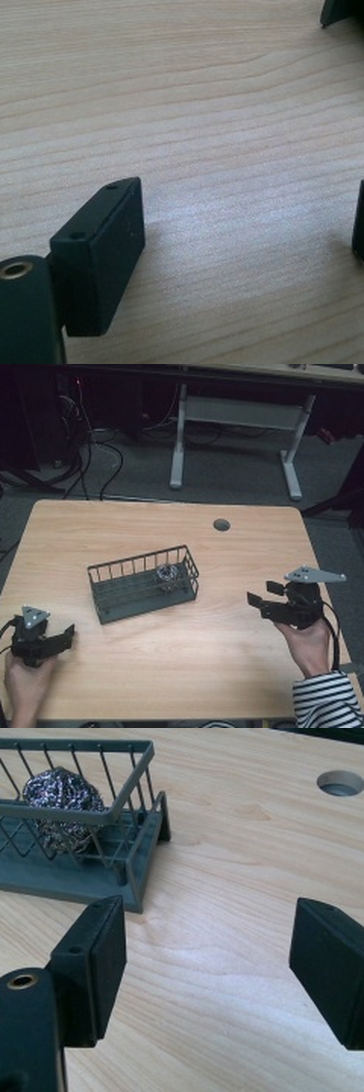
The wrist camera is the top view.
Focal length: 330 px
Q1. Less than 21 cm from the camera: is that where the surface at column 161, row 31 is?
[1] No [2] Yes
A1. [2]

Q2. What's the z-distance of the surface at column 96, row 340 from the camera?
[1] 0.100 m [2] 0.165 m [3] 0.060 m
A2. [1]

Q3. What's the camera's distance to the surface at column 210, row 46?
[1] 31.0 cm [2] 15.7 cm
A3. [2]

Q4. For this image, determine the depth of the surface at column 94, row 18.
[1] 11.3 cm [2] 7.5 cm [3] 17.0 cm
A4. [3]

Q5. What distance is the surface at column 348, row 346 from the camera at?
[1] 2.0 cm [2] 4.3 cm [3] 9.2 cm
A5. [3]

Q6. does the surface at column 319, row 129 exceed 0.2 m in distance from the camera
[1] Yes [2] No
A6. [2]

